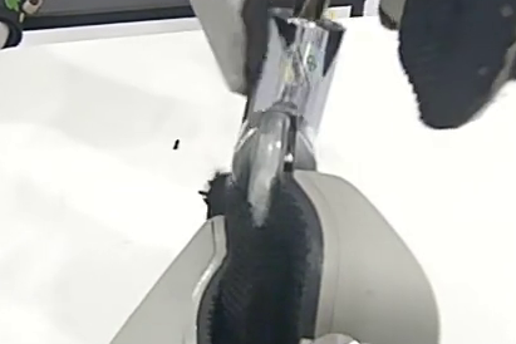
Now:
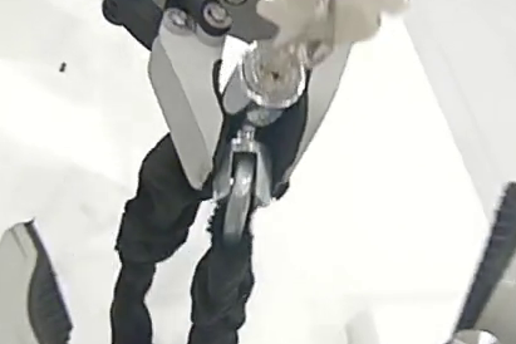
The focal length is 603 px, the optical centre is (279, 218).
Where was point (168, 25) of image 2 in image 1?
moved
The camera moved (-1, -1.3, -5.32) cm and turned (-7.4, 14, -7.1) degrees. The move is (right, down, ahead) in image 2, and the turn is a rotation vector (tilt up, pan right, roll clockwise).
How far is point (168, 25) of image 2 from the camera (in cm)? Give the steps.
Match in image 1: it moved, so can't triangulate
Depth ~ 18.6 cm
